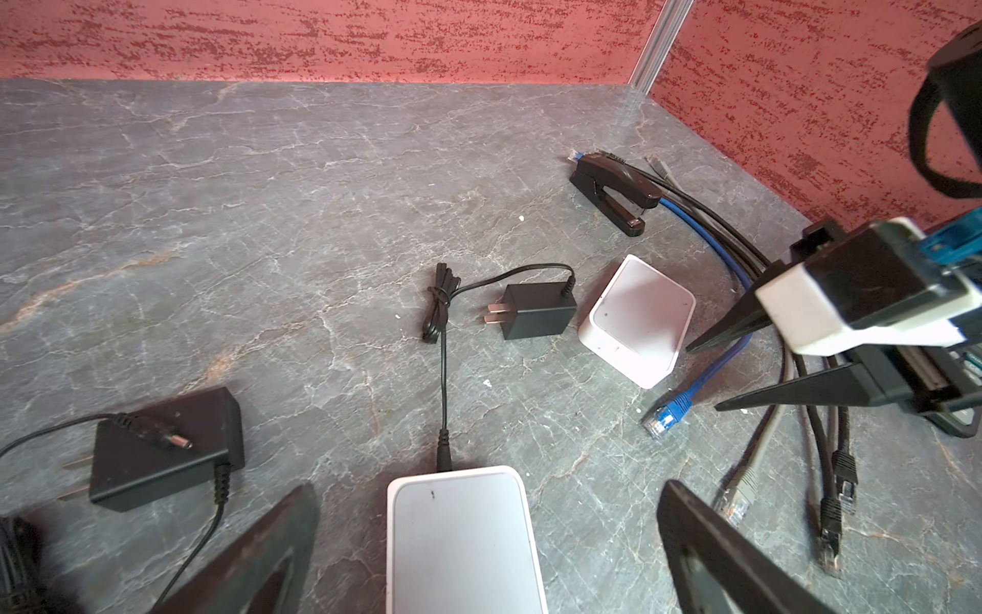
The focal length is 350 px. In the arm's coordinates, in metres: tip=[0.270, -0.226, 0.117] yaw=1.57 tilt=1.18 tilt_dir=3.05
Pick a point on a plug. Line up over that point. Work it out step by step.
Plug: at (537, 308)
Spot straight below the gripper: (444, 551)
Gap right in the picture ≈ 0.054 m
Gap up in the picture ≈ 0.132 m
Picture right, in the arm's axes = (cos(yaw), sin(yaw)) = (cos(1.57), sin(1.57)) = (0.001, 1.000)
Picture up, in the arm's axes = (-sin(yaw), cos(yaw)) = (-1.000, 0.001)
Move = gap right × picture right + gap up × picture up = 0.054 × (0.001, 1.000) + 0.132 × (-1.000, 0.001) = (-0.132, 0.054) m
Goal = tip + move = (0.270, -0.226) + (-0.132, 0.054) = (0.138, -0.172) m
Length of the move = √((-0.132)² + 0.054²) = 0.143 m
Lined up before the move (within 0.02 m)? 0.143 ≥ 0.02, so no
